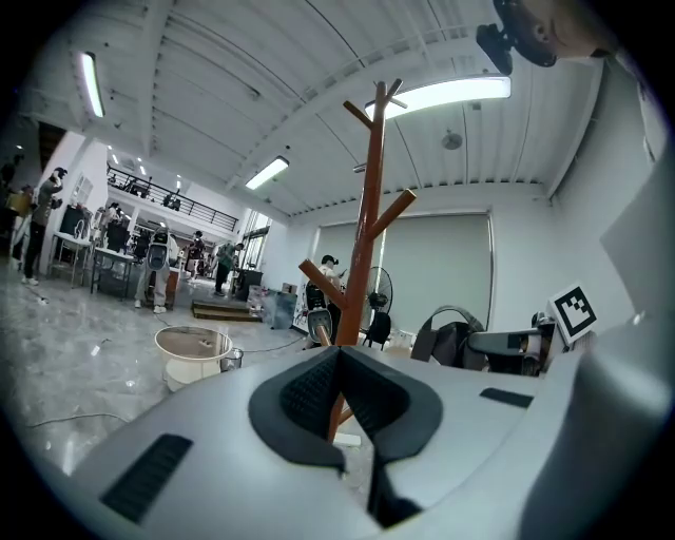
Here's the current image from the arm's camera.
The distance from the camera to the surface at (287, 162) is 6 ft.
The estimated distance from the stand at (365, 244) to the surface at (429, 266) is 8 ft.
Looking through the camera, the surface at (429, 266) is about 7 ft away.
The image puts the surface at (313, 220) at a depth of 12 ft.
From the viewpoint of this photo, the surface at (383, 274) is 9 ft away.
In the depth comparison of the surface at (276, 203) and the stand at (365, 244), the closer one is the stand at (365, 244).
